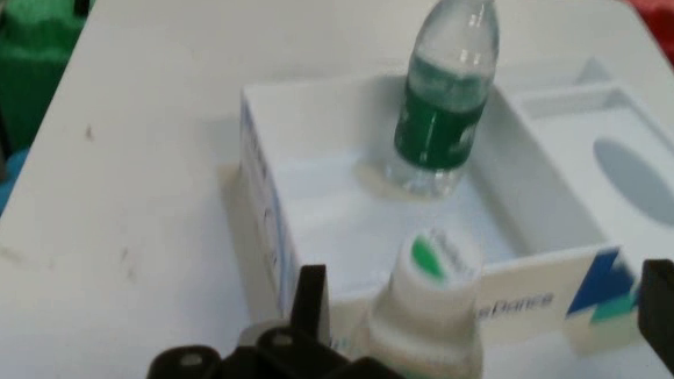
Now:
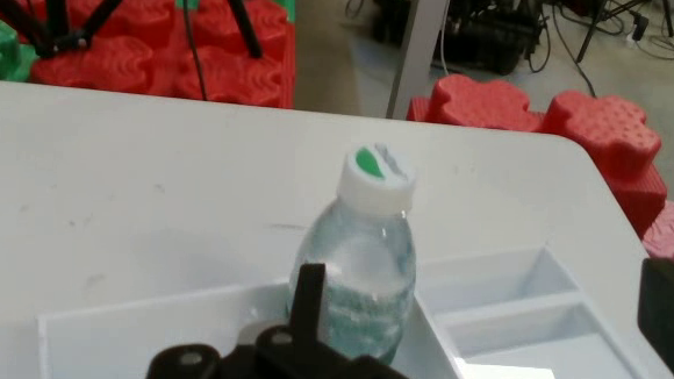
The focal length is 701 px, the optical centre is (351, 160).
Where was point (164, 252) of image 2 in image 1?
[299, 78]
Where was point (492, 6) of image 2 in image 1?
out of view
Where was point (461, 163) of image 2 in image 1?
[525, 18]
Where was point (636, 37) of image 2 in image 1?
out of view
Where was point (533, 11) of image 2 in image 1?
out of view
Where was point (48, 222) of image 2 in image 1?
[213, 57]
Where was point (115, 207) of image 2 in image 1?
[258, 48]
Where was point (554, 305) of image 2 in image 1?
[598, 91]
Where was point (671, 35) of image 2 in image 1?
out of view
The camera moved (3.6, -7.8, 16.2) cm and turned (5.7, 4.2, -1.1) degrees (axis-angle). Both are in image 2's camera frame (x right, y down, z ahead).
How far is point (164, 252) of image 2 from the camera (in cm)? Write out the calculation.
Same point in image 1: (299, 78)
Lens distortion: small
With the camera's turn undone = (299, 78) rotated by (-5.7, -4.2, 1.1) degrees = (248, 146)
Disparity in y = 146 - 252 = -106 px
Pixels from centre = 146 - 160 = -14 px
Depth = (focal length * move down - pixels from centre * move ahead) / disparity = (701 * (-7.8) - (-14) * 16.2) / (-106) = (-5467.8 - (-226.8)) / (-106) = -5241 / (-106) = 49.4 cm
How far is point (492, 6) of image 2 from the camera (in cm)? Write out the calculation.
Same point in image 1: out of view, so can't triangulate
Depth: about 194.4 cm
